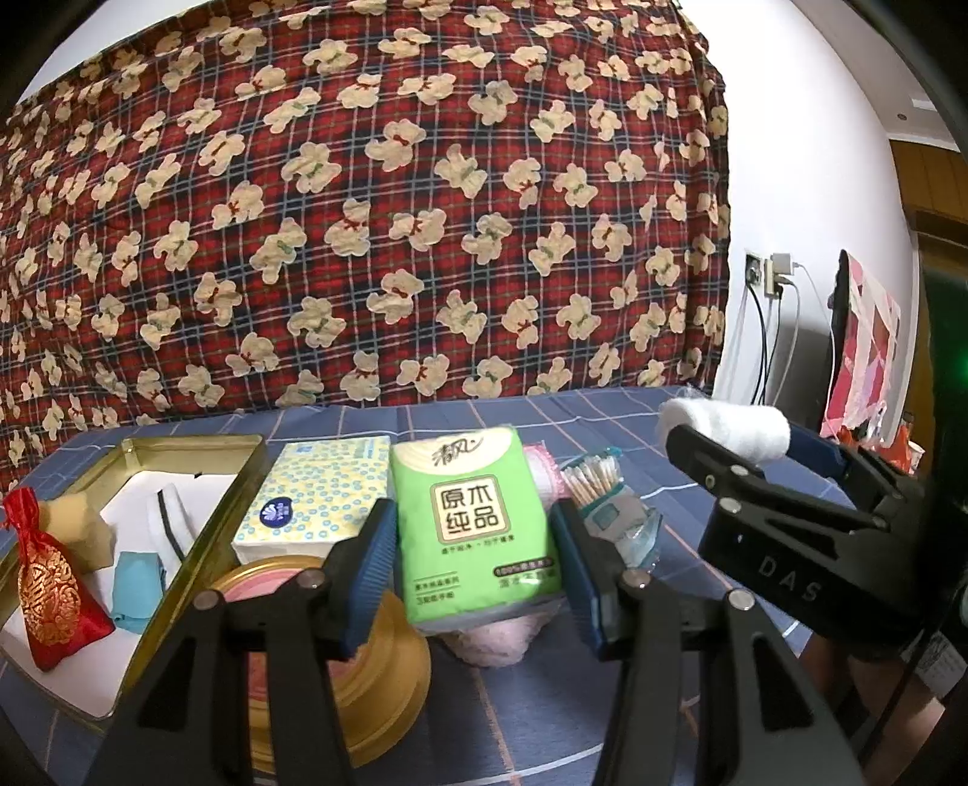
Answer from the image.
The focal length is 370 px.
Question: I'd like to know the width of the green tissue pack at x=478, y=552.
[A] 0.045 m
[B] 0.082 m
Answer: [A]

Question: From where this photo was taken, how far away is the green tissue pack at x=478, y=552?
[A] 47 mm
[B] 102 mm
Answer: [B]

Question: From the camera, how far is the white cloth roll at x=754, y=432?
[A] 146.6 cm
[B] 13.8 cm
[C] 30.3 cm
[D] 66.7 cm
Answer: [B]

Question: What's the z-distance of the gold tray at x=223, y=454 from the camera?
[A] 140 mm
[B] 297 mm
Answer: [B]

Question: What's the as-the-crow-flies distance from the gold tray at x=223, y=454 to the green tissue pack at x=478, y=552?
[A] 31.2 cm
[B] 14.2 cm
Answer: [A]

